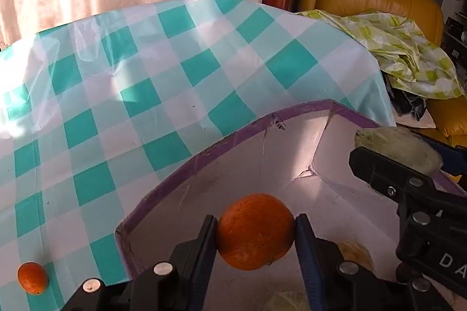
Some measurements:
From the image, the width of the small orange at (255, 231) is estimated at 3.7 cm.
